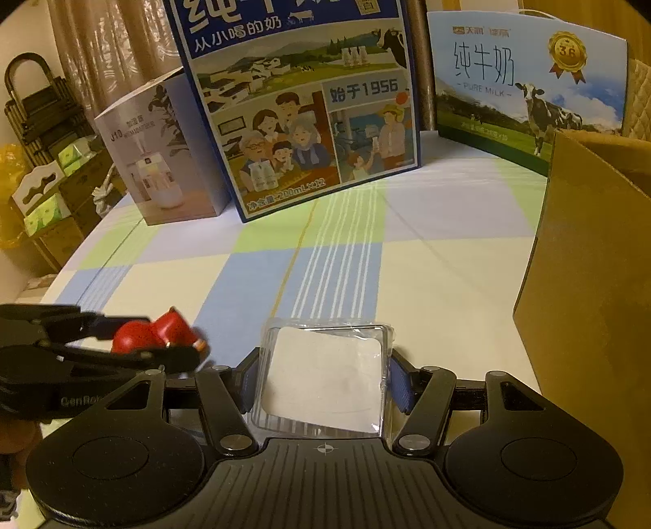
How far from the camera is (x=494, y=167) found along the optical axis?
1.033ft

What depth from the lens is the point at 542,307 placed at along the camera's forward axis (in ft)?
0.437

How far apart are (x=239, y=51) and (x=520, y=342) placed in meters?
0.316

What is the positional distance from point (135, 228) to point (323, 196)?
286 millimetres

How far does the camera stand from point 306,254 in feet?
0.866

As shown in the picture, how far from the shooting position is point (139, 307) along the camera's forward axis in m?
0.262

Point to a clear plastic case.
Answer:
(326, 379)

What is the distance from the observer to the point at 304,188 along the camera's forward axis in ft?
1.038

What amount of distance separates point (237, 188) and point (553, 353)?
300 millimetres

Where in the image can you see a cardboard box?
(590, 305)

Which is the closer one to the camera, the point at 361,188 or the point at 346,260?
the point at 346,260

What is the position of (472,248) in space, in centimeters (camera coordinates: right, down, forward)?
(12.3, -2.8, 22.9)

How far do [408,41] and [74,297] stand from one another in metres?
0.500

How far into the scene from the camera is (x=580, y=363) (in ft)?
0.316

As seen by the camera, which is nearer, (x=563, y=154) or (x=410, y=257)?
(x=563, y=154)

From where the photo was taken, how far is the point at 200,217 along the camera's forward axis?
13.89 inches

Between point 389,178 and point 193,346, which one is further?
point 389,178

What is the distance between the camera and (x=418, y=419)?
66 millimetres

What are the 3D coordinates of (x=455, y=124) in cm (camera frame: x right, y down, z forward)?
(18.8, -22.5, 36.4)
